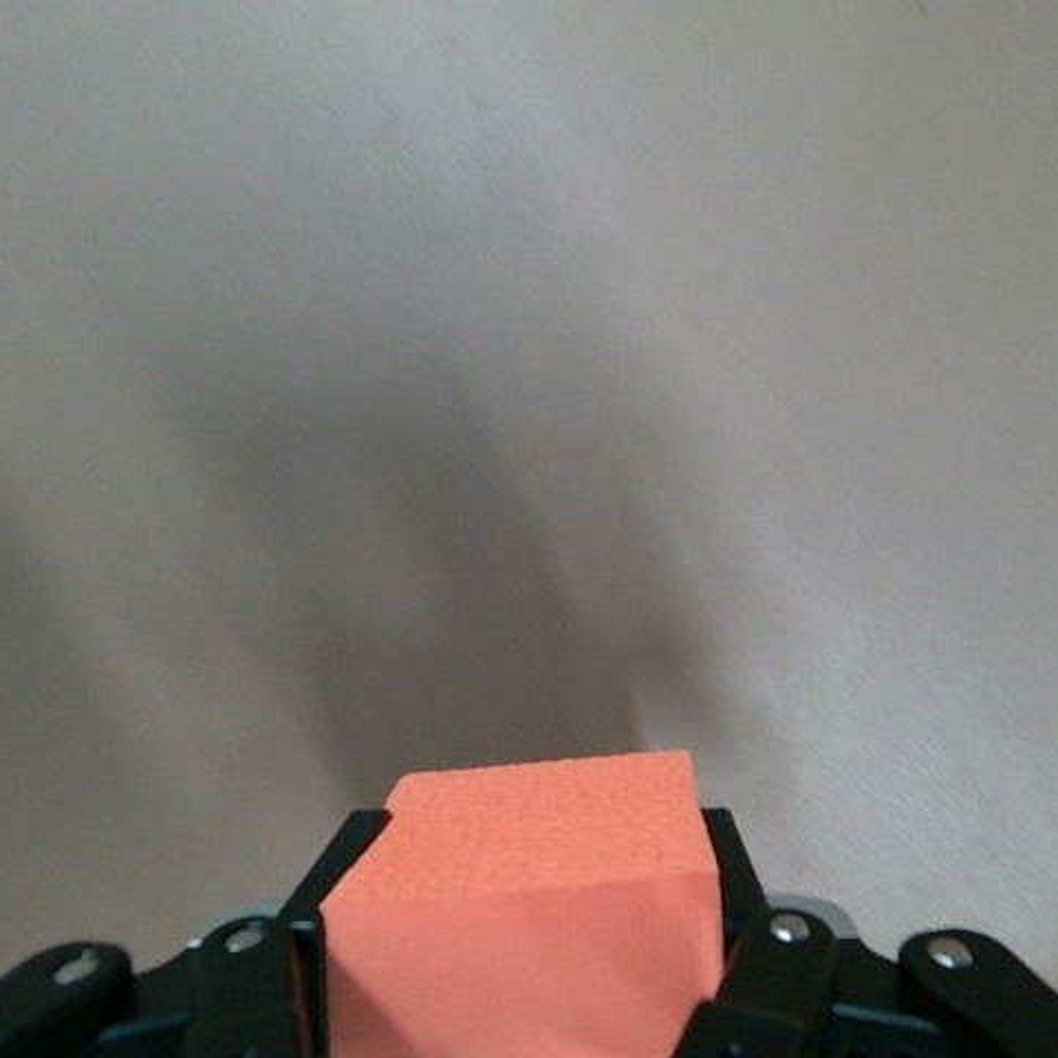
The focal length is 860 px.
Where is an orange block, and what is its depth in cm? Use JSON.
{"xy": [532, 909], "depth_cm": 12.4}
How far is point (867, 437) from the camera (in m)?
0.212
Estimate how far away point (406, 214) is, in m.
0.222
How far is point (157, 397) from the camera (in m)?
0.224
